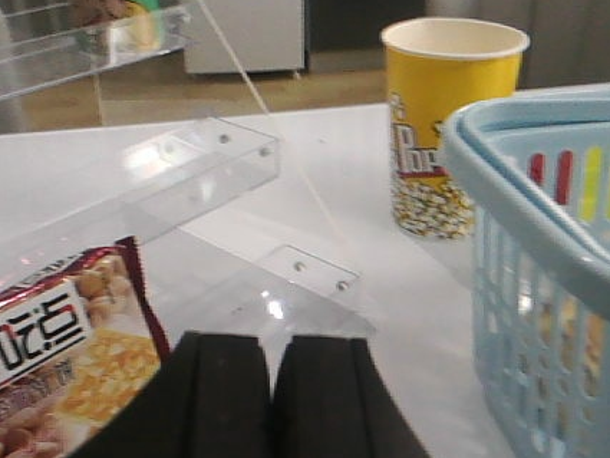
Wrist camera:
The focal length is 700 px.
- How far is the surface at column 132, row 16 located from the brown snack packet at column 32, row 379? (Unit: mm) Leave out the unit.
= 268
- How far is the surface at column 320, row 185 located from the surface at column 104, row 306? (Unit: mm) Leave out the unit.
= 402
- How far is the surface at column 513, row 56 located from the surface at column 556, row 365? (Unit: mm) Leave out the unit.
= 304
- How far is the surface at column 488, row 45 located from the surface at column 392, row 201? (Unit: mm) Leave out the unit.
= 165
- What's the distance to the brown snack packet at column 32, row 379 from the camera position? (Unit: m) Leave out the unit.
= 0.365
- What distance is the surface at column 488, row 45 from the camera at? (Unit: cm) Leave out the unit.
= 62.9
